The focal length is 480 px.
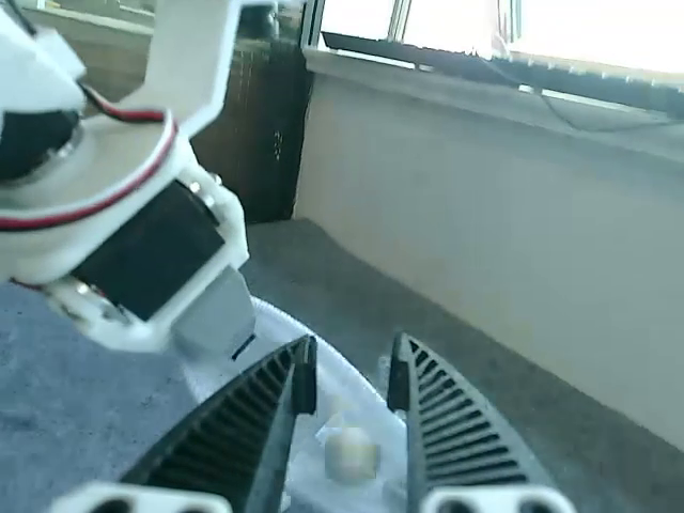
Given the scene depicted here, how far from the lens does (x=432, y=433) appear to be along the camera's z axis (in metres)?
0.091

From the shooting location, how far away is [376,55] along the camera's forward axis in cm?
56.9

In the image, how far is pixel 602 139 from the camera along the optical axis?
407 millimetres

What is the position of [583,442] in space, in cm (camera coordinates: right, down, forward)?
(19.6, 15.9, 41.4)

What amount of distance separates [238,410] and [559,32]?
2.993 feet

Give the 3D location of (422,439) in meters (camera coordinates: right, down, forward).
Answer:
(0.013, 0.034, 0.089)

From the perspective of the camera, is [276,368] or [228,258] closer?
[276,368]

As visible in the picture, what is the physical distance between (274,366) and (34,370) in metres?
0.359

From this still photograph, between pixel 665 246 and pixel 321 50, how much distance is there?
47.2 centimetres

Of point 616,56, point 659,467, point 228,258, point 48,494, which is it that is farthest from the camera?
point 616,56

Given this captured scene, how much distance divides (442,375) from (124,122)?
0.104 meters

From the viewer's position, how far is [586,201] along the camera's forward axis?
45.0 cm

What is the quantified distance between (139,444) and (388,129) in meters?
0.449

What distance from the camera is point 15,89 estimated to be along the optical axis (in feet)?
0.304

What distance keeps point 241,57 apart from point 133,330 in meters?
0.614

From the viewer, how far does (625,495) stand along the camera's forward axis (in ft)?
1.195

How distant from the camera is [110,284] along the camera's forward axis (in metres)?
0.121

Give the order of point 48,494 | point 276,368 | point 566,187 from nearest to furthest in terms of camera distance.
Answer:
point 276,368, point 48,494, point 566,187

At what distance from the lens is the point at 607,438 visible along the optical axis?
42.4 cm

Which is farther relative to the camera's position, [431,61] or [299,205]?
[299,205]

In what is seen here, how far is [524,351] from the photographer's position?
0.525m

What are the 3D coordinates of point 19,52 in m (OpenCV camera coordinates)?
(-0.062, -0.038, 0.089)

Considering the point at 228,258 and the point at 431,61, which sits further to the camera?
the point at 431,61
